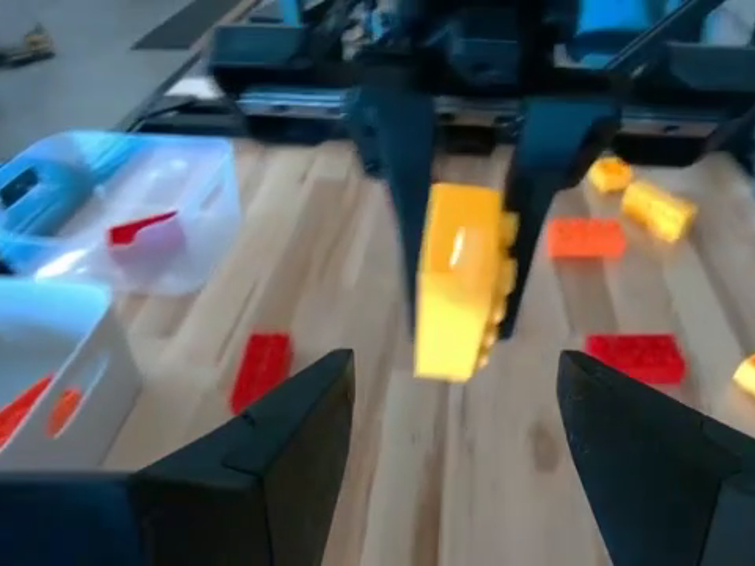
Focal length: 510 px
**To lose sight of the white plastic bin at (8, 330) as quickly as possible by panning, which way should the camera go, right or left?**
Right

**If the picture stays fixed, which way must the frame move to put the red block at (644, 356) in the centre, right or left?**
Right

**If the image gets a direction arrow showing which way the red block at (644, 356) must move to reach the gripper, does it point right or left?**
Left

